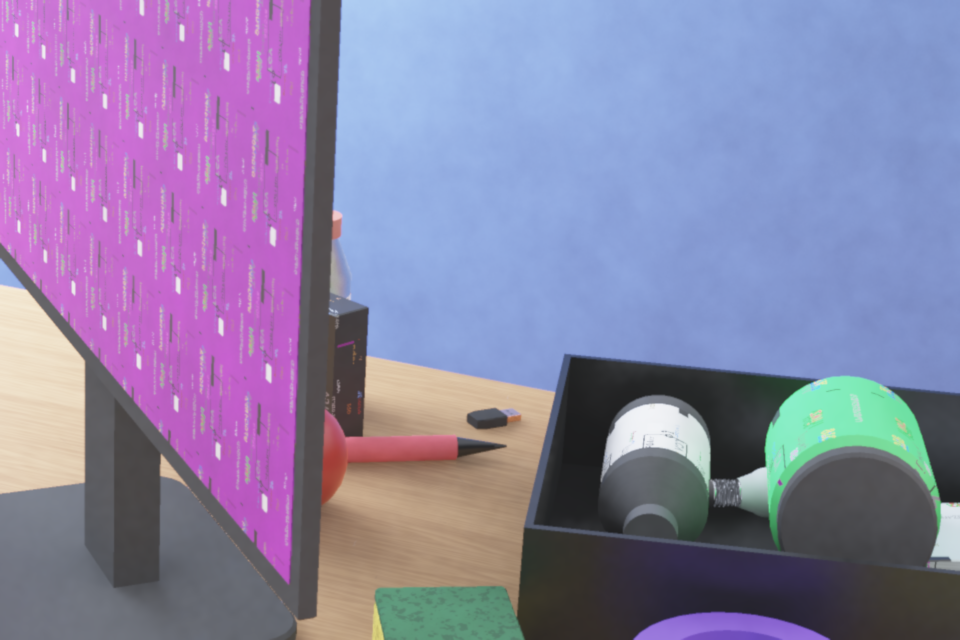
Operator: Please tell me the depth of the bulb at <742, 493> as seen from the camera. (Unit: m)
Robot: 1.21 meters
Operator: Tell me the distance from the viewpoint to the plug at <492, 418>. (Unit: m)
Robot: 1.33 meters
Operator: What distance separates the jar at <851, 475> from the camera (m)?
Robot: 1.04 meters
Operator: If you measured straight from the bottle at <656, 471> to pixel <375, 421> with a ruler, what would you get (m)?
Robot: 0.26 meters
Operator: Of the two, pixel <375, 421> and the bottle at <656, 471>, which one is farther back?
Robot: pixel <375, 421>
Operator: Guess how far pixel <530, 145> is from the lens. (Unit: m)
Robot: 1.72 meters
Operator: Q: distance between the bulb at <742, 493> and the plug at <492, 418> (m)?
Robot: 0.20 meters
